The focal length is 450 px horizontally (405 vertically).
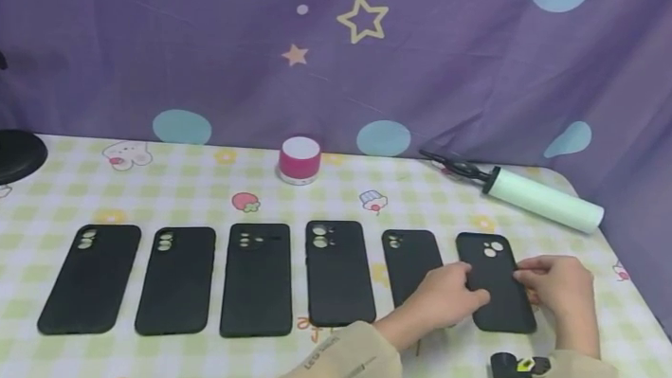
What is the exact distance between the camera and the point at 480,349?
523mm

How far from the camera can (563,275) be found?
507 mm

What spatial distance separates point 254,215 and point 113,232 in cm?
17.1

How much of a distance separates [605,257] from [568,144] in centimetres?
20.7

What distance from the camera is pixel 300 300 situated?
529 millimetres

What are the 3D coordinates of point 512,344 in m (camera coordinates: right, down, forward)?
(0.202, 0.197, 0.531)

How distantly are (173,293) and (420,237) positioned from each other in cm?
31.9

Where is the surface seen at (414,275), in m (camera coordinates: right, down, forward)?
(0.099, 0.119, 0.575)

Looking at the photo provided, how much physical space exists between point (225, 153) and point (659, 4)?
61.5 centimetres

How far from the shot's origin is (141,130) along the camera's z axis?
679 mm

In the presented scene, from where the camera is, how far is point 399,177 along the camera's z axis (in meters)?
0.714

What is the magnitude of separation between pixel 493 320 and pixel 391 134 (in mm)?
326

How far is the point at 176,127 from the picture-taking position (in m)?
0.677

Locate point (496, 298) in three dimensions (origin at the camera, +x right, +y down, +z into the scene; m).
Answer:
(0.197, 0.149, 0.566)

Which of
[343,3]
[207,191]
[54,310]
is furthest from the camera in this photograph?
[207,191]

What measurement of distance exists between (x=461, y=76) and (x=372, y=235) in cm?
28.2

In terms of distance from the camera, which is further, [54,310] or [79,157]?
[79,157]

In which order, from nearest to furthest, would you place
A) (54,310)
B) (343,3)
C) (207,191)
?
(54,310), (343,3), (207,191)

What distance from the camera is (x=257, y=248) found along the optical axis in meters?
0.571

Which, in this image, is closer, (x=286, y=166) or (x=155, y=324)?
(x=155, y=324)

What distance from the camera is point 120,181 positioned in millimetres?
630

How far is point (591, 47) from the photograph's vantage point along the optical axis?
1.901ft

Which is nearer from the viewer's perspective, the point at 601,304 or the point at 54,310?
the point at 54,310
